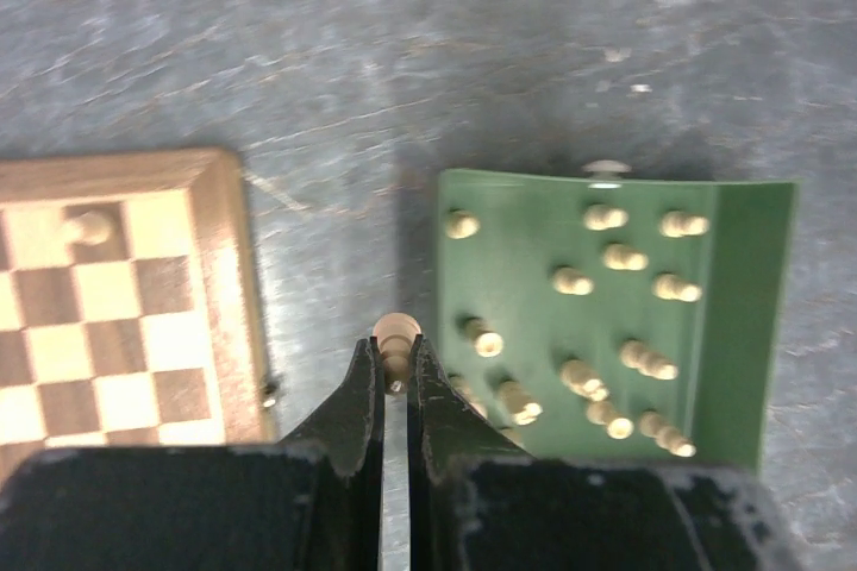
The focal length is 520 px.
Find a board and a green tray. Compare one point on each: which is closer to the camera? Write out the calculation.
Board: pixel (73, 344), depth ≈ 27.1 cm
Green tray: pixel (714, 333), depth ≈ 31.9 cm
Compare the depths: 27.1 < 31.9
Answer: board
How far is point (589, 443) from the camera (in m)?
0.33
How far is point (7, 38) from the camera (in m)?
0.27
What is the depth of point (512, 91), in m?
0.30
